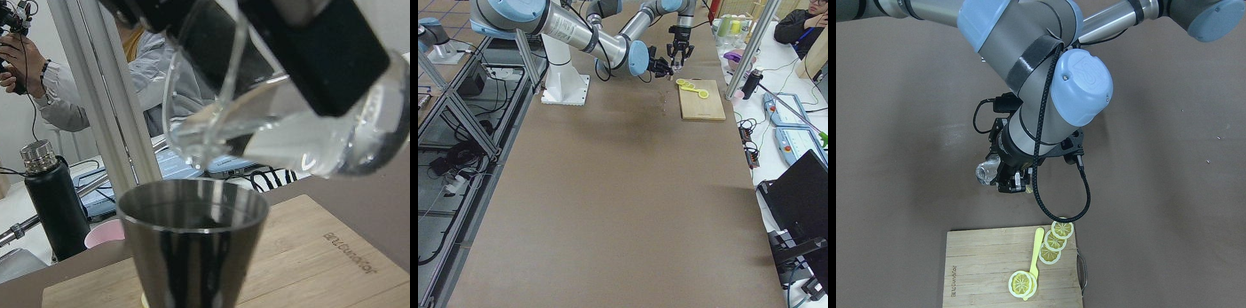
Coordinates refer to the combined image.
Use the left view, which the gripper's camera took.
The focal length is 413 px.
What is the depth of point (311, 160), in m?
0.171
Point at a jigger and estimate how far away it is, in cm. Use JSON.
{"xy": [192, 261], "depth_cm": 13.0}
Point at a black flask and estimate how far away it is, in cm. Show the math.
Location: (56, 204)
Opposite edges: (35, 206), (74, 190)
Span in pixels = √((74 - 35)² + (206 - 190)²) = 42 px
Real span ≈ 6.5 cm
Depth = focal length × real span / span in pixels = 413 × 6.5 / 42 = 63.9 cm
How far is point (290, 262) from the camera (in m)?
0.398
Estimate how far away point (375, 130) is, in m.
0.145
